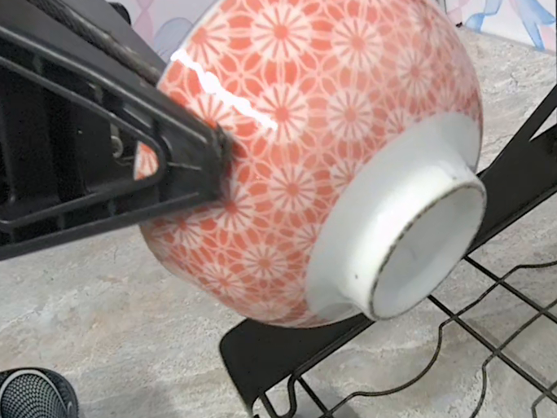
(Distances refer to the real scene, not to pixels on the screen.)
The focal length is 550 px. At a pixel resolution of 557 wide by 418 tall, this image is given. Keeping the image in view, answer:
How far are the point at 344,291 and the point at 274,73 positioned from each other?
57 millimetres

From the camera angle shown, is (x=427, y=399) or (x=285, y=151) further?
(x=427, y=399)

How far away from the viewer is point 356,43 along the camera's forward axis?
135 millimetres

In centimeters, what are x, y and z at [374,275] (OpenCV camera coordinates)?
(2.6, 1.6, 14.2)

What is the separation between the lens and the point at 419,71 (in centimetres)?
13.8

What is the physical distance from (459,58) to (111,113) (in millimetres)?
91

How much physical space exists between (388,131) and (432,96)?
16 mm

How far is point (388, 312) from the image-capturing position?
0.159 metres

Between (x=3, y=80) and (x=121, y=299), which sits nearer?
(x=3, y=80)

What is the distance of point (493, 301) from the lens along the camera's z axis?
0.324 meters

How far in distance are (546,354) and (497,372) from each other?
30mm

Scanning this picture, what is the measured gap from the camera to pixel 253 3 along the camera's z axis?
0.462 ft

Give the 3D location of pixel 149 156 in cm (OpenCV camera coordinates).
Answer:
(-3.0, -1.1, 15.1)

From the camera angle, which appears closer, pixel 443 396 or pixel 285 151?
pixel 285 151

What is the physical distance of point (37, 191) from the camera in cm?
17.0

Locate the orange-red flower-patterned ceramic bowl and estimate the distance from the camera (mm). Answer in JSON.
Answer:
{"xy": [328, 107], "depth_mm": 133}

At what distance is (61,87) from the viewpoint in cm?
15.0

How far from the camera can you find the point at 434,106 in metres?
0.140
